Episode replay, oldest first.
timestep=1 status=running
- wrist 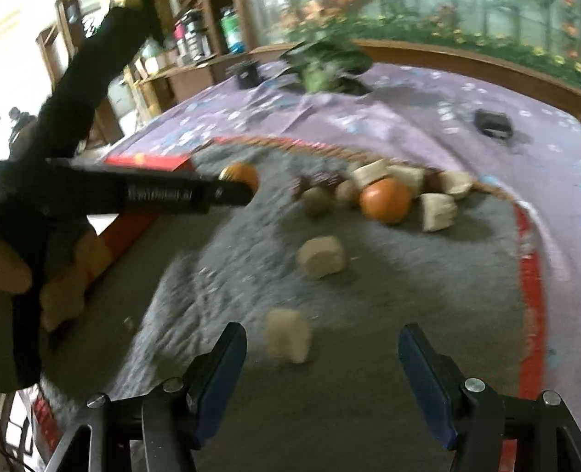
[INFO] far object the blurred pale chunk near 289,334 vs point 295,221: point 295,221
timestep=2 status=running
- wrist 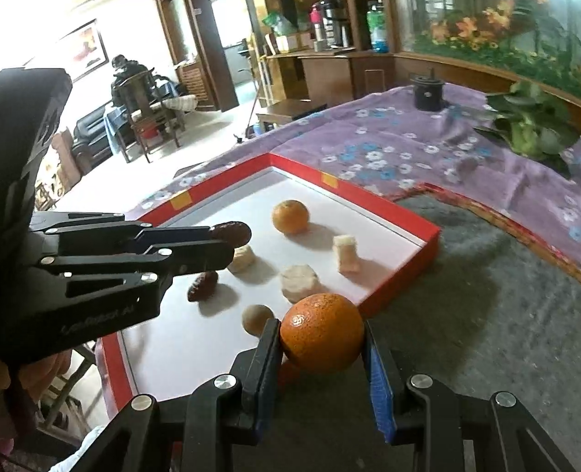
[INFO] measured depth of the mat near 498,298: 17.3cm
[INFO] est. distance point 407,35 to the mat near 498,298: 153.8cm
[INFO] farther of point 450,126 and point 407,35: point 407,35
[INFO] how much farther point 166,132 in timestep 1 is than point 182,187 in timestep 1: 36.3cm
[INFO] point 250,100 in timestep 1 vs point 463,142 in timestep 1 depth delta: 21.6cm
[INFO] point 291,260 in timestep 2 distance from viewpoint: 24.0cm
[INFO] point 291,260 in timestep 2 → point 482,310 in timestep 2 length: 16.1cm
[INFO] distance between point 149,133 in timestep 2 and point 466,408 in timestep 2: 389.1cm
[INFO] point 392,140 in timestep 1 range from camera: 29.0cm
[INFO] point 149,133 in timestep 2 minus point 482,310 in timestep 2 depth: 300.0cm
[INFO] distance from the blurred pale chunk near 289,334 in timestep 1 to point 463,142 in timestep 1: 30.0cm
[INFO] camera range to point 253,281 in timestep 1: 19.1cm
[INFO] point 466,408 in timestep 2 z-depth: 5.9cm
